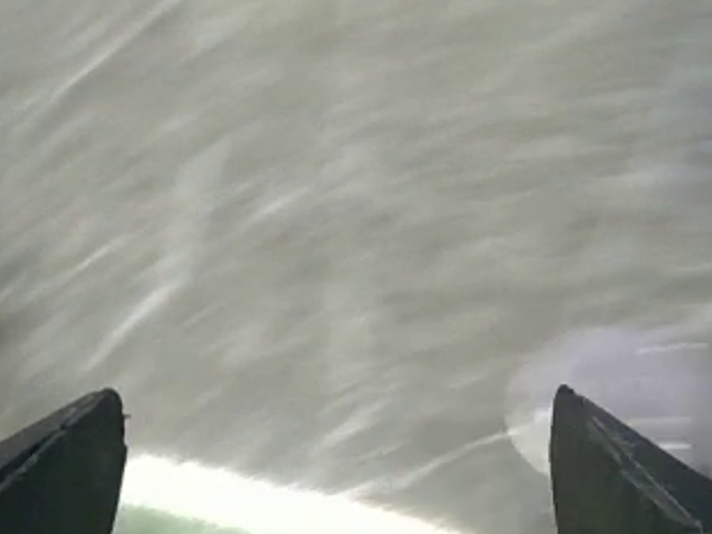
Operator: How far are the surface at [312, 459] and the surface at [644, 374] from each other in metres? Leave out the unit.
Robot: 0.227
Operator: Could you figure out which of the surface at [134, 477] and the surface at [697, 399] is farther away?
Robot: surface at [134, 477]
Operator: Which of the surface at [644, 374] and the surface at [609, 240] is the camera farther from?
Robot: surface at [609, 240]
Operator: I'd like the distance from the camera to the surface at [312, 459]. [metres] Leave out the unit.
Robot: 0.483
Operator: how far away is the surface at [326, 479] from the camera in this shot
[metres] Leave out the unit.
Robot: 0.476
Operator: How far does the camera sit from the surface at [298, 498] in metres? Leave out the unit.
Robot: 0.476
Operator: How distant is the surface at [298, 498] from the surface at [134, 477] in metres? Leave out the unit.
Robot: 0.099
